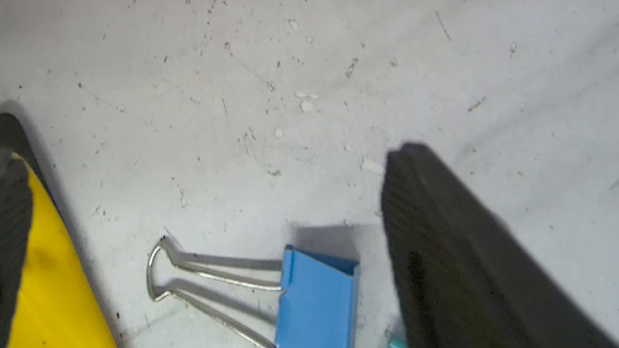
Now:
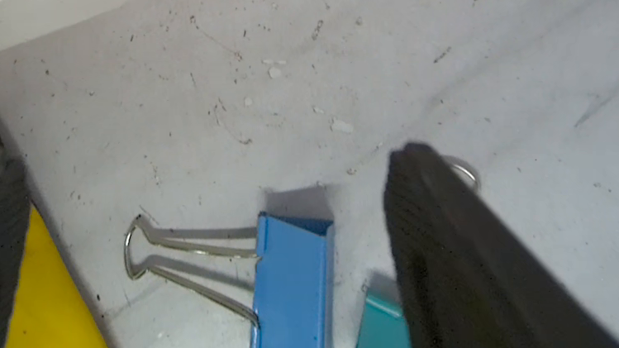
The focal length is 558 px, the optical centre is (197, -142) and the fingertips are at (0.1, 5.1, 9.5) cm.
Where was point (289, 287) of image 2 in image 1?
[312, 324]
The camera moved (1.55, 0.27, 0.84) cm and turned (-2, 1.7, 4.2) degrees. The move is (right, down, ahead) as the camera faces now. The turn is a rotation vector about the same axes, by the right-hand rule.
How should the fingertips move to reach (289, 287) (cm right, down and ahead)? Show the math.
Same point in image 1: (312, 324)
Lens distortion: small
Corrected for the turn = (312, 324) rotated by (2, -1.7, -4.2) degrees = (324, 280)
Parallax in x = 324 - 289 = 35 px
Pixels from centre = 324 - 197 = 127 px
Depth = (focal length * move right - pixels from centre * move ahead) / parallax = (558 * 1.55 - 127 * 0.84) / 35 = (864.9 - 106.68) / 35 = 758.22 / 35 = 21.7 cm
Right of the camera ~ 3.6 cm
Down from the camera ~ 15.6 cm
From the fingertips = (right, down, depth) - fingertips = (3.6, 15.6, 21.7) - (0.1, 5.1, 9.5) = (3.5, 10.5, 12.2) cm
Would closing now pinch that exact spot? no
